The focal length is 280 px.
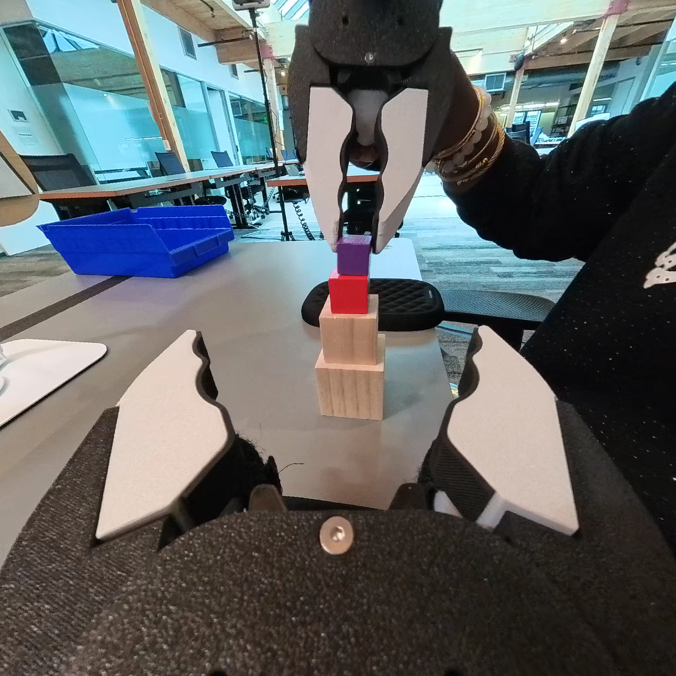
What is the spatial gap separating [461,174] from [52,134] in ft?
20.91

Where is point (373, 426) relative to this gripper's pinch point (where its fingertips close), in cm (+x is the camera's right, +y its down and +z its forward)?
(2.8, 7.8, 7.8)

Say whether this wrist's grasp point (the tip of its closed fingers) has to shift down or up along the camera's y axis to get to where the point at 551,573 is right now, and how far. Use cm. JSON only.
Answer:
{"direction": "down", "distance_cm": 4.8}

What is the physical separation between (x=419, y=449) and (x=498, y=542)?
0.16m

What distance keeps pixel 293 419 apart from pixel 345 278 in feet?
0.41

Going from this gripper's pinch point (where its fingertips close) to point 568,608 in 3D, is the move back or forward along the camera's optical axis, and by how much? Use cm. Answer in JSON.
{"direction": "back", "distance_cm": 10.3}

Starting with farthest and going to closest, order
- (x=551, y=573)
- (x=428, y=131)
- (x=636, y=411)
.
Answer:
(x=636, y=411) > (x=428, y=131) > (x=551, y=573)

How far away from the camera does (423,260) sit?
8.523ft

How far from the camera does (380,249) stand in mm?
184

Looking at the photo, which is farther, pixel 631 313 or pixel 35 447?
pixel 35 447

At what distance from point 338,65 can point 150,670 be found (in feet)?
0.78

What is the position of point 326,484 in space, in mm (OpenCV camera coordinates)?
(-8, 96, 185)

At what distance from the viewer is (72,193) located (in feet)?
6.30

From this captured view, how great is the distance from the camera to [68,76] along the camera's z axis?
3.88 meters

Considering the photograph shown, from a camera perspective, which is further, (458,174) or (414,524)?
(458,174)

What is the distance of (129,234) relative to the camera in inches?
19.89

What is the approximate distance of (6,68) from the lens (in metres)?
3.62

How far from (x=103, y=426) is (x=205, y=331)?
0.31m

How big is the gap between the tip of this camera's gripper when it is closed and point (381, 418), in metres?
0.11

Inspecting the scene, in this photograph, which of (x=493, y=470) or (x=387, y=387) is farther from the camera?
(x=387, y=387)

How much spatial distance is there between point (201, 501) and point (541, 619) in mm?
64

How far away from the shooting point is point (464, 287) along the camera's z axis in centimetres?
206.2

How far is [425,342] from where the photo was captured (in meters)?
0.32

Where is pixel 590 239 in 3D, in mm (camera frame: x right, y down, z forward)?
(274, -106, 308)

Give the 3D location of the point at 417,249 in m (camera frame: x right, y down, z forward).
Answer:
(0.802, -0.898, 2.876)

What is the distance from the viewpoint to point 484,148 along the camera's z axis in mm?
265

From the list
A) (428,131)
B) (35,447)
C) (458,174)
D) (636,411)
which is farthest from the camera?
(458,174)
